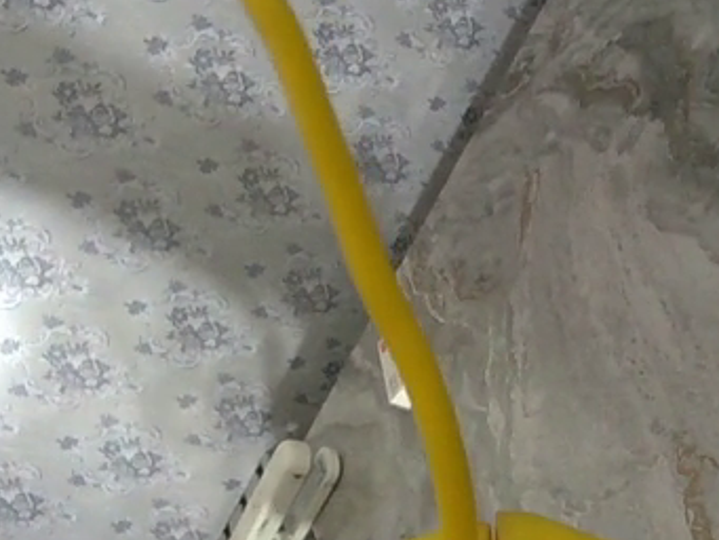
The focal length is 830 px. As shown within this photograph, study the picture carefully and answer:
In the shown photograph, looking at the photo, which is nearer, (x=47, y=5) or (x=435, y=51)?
(x=47, y=5)

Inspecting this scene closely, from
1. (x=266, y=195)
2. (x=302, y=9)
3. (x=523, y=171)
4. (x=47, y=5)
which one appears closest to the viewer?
(x=523, y=171)

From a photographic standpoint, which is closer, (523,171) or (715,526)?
(715,526)

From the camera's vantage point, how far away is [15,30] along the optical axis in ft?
1.78

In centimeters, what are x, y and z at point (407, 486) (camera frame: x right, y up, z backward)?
(2.9, -12.6, -48.3)

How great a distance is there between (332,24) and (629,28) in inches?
8.70

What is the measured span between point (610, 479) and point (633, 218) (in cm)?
12.8

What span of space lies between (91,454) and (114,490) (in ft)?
0.12

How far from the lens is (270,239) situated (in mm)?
632

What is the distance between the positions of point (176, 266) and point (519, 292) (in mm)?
276

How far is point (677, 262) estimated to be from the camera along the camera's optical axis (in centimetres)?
35.2

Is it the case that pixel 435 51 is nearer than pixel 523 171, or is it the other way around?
pixel 523 171

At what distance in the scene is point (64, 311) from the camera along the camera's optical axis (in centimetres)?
61.3

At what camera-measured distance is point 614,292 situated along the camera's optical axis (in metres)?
0.38

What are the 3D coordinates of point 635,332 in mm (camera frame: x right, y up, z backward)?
(125, -28, -360)

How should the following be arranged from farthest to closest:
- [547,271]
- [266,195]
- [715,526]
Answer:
[266,195]
[547,271]
[715,526]

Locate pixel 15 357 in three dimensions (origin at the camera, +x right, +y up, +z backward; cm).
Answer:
(-23.7, -6.1, -61.6)

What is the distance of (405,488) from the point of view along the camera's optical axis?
1.589ft

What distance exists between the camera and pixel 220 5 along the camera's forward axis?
56.5 centimetres

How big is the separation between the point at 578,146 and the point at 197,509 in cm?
43.9

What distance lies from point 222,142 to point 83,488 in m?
0.29

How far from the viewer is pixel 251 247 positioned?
631 millimetres

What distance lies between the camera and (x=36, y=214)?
1.917 ft
